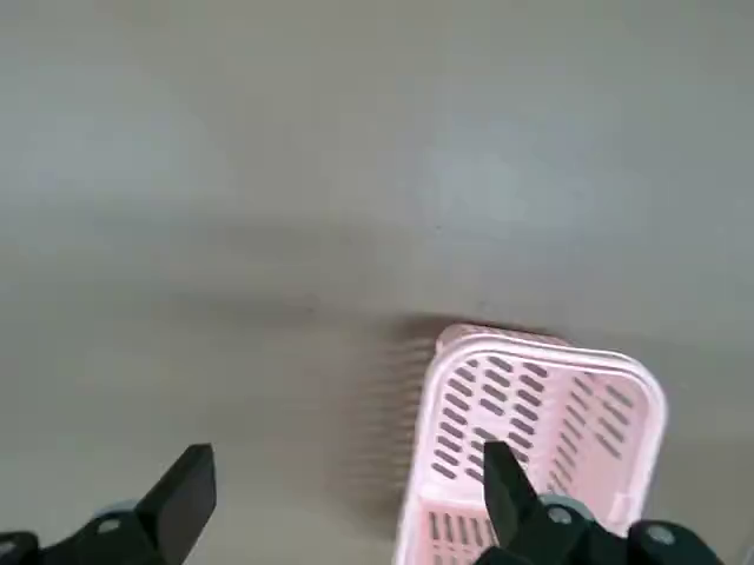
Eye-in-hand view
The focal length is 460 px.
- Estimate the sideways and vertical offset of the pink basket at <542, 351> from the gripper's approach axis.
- 14.1 centimeters right, 2.5 centimeters down
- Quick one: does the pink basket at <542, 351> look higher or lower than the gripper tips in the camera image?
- higher
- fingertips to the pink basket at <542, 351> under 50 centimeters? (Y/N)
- Y
